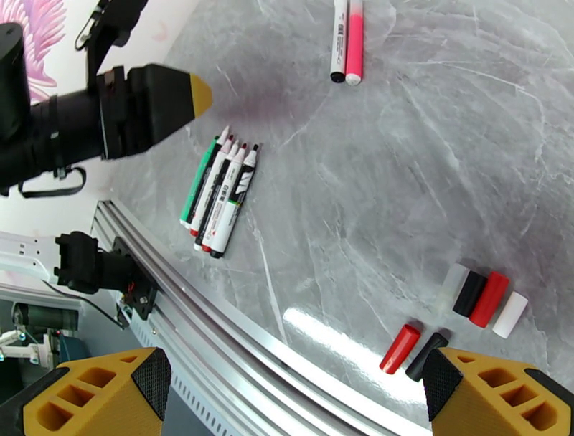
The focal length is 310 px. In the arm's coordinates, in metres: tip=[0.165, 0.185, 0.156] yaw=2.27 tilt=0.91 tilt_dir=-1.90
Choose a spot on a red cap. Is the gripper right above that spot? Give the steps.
Red cap: at (409, 335)
Where the gripper would land: (405, 326)
Error right in the picture ≈ 0.003 m
Error up in the picture ≈ -0.007 m
Picture right, in the arm's axes = (cos(yaw), sin(yaw)) = (cos(2.27), sin(2.27)) = (-0.644, 0.765)
Picture up, in the arm's axes = (-sin(yaw), cos(yaw)) = (-0.765, -0.644)
Move = error right × picture right + error up × picture up = 0.003 × (-0.644, 0.765) + (-0.007) × (-0.765, -0.644) = (0.003, 0.007) m
New position = tip + move = (0.165, 0.185) + (0.003, 0.007) = (0.168, 0.192) m
Distance to move = √(0.003² + 0.007²) = 0.008 m
Lined up (within 0.02 m)? 0.008 < 0.02, so yes
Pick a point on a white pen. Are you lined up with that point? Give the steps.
White pen: at (234, 168)
Where the gripper would land: (405, 326)
Error right in the picture ≈ -0.173 m
Error up in the picture ≈ 0.165 m
Picture right, in the arm's axes = (cos(yaw), sin(yaw)) = (cos(2.27), sin(2.27)) = (-0.644, 0.765)
Picture up, in the arm's axes = (-sin(yaw), cos(yaw)) = (-0.765, -0.644)
Move = error right × picture right + error up × picture up = -0.173 × (-0.644, 0.765) + 0.165 × (-0.765, -0.644) = (-0.015, -0.239) m
New position = tip + move = (0.165, 0.185) + (-0.015, -0.239) = (0.150, -0.054) m
Distance to move = √((-0.015)² + (-0.239)²) = 0.239 m
Lined up (within 0.02 m)? 0.239 ≥ 0.02, so no
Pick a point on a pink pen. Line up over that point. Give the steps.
Pink pen: at (354, 72)
Where the gripper would land: (405, 326)
Error right in the picture ≈ -0.020 m
Error up in the picture ≈ 0.231 m
Picture right, in the arm's axes = (cos(yaw), sin(yaw)) = (cos(2.27), sin(2.27)) = (-0.644, 0.765)
Picture up, in the arm's axes = (-sin(yaw), cos(yaw)) = (-0.765, -0.644)
Move = error right × picture right + error up × picture up = -0.020 × (-0.644, 0.765) + 0.231 × (-0.765, -0.644) = (-0.164, -0.164) m
New position = tip + move = (0.165, 0.185) + (-0.164, -0.164) = (0.001, 0.021) m
Distance to move = √((-0.164)² + (-0.164)²) = 0.232 m
Lined up before moving (within 0.02 m)? 0.232 ≥ 0.02, so no
